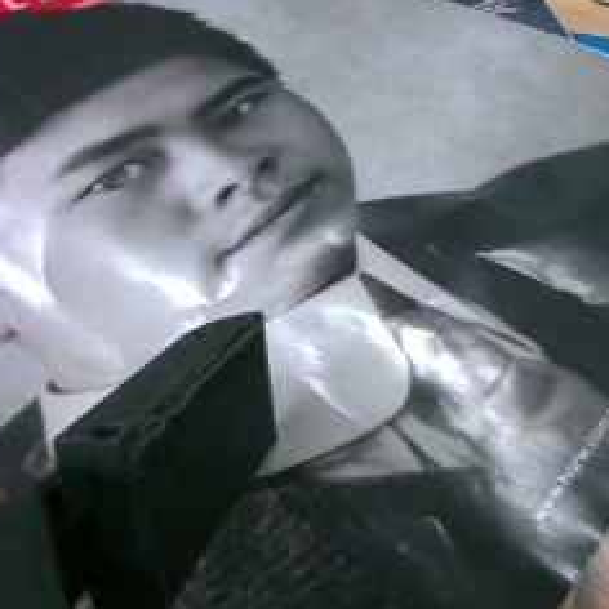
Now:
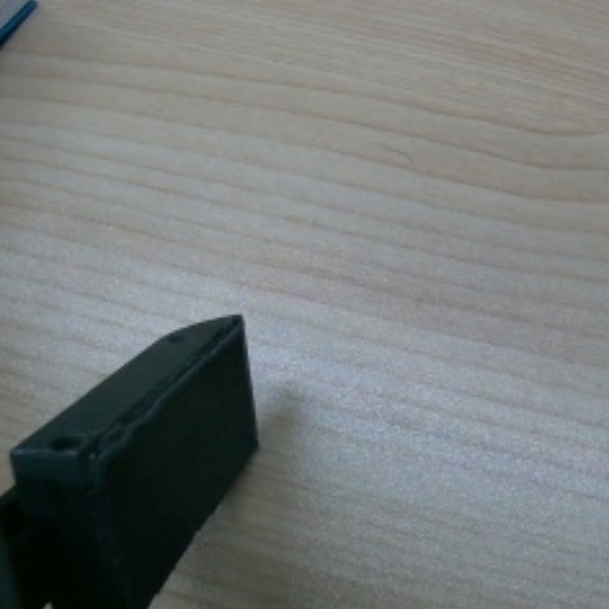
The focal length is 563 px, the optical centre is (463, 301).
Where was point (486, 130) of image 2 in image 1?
out of view
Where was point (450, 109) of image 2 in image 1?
out of view
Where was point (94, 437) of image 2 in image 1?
on the gripper
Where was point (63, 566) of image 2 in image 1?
on the gripper
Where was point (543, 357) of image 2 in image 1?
out of view
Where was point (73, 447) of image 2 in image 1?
on the gripper
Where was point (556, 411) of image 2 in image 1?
out of view
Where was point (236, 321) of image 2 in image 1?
on the gripper
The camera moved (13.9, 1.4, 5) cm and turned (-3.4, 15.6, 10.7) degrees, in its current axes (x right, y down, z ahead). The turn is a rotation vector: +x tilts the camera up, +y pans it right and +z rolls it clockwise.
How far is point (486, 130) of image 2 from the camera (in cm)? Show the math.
Same point in image 1: out of view, so can't triangulate
Depth by eye ~ 12.9 cm
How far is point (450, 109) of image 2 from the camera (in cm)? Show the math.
Same point in image 1: out of view, so can't triangulate
Depth by eye ~ 13.2 cm
